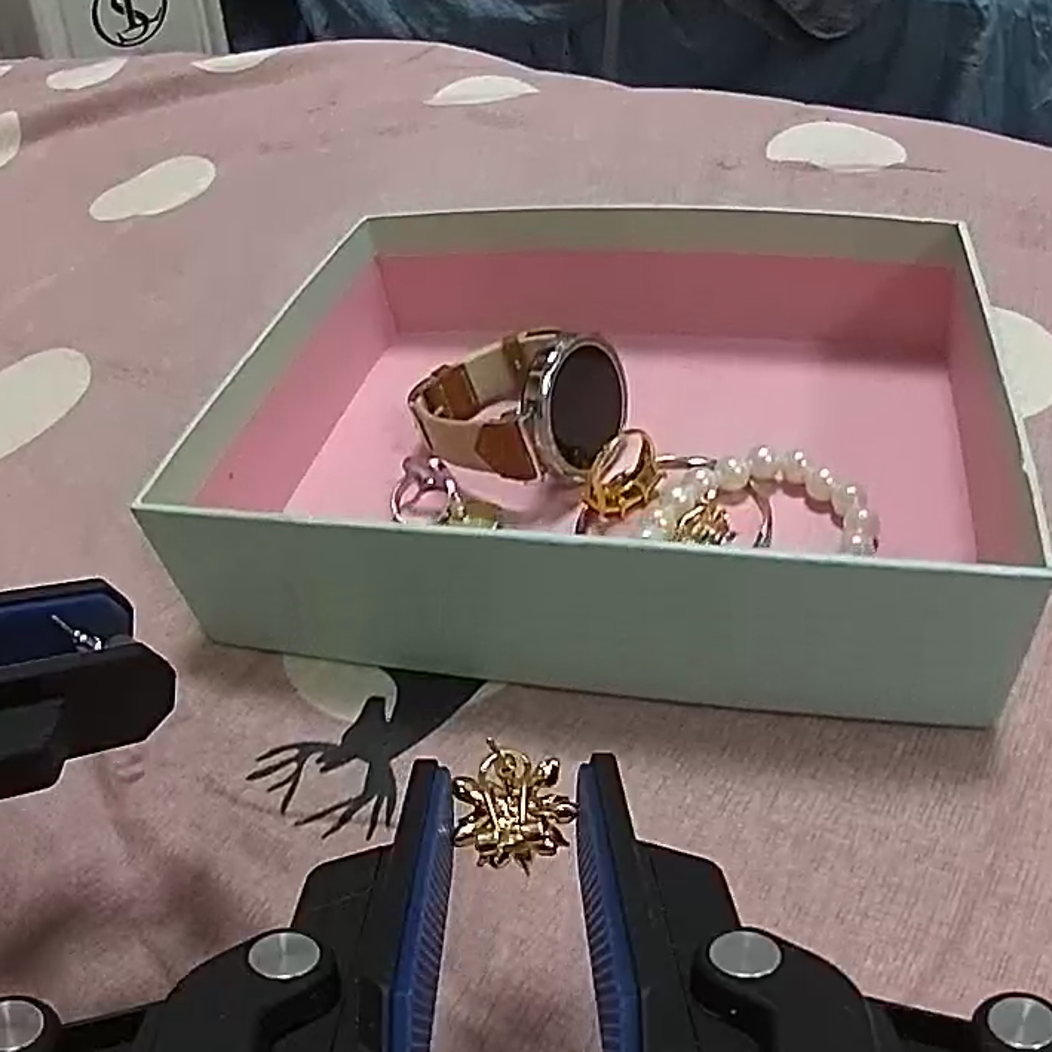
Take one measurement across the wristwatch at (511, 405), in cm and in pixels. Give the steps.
Real size ≈ 6.3 cm
Edge pixels: (410, 405), (625, 405)
Size in the image = 625 - 410 = 215 px
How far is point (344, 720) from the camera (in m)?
0.208
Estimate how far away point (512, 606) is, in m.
0.187
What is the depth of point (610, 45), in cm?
76.6
